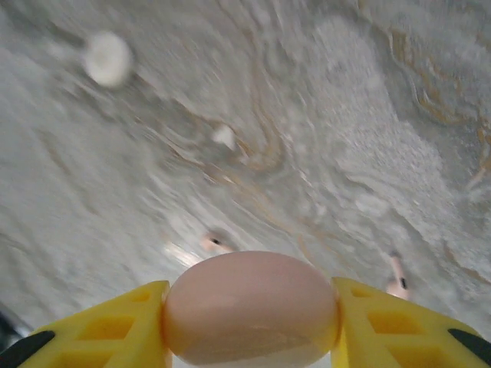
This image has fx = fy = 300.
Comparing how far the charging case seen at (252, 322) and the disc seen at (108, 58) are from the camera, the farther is the disc.
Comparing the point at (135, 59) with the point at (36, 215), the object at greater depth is the point at (36, 215).
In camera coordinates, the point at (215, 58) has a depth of 0.27 metres.
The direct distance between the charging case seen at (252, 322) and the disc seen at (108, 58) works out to 0.29 metres.
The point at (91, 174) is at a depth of 0.32 metres.
